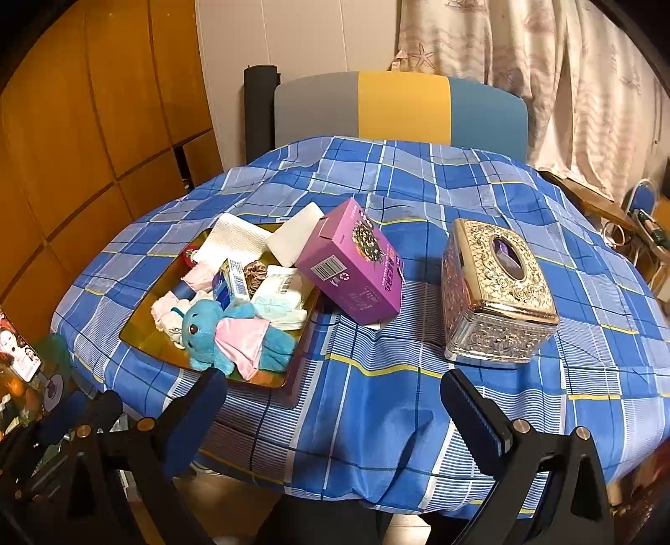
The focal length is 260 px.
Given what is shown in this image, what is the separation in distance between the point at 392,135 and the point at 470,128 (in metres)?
0.336

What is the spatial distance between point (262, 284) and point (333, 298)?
105mm

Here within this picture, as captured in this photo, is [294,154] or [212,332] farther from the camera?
[294,154]

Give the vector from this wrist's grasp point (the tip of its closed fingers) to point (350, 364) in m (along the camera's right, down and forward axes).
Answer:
(0.018, 0.043, 0.150)

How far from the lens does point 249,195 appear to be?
0.632m

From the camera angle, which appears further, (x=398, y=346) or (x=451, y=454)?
(x=398, y=346)

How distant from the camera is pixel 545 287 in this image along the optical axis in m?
0.213

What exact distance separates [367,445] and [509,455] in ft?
0.646

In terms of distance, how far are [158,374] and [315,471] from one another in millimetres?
247

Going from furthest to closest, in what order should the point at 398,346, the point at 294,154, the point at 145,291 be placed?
the point at 294,154
the point at 145,291
the point at 398,346

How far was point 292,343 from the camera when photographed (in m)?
0.269

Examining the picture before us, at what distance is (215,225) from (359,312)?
0.908 feet

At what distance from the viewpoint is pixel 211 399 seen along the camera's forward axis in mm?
87

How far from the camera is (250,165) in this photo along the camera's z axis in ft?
2.616

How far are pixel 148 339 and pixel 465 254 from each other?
0.462 metres

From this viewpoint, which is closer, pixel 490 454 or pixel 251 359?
pixel 490 454

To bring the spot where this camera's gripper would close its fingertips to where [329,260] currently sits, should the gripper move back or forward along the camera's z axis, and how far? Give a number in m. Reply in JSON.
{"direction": "forward", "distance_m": 0.129}

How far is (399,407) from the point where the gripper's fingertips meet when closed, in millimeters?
144

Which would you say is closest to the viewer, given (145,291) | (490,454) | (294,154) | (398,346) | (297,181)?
(490,454)

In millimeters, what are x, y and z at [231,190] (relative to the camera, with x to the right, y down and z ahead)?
(-323, -326, 729)

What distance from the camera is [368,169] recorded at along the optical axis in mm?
671

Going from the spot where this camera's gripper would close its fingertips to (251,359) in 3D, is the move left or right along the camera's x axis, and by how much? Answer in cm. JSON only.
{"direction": "left", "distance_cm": 9.1}

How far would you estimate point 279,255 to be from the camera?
387mm

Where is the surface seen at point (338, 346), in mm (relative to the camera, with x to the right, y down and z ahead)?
(6, 62, 293)

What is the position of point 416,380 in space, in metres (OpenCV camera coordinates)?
(0.086, 0.090, 0.246)

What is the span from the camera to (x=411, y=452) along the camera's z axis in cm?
19.9

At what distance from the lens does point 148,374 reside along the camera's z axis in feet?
0.933
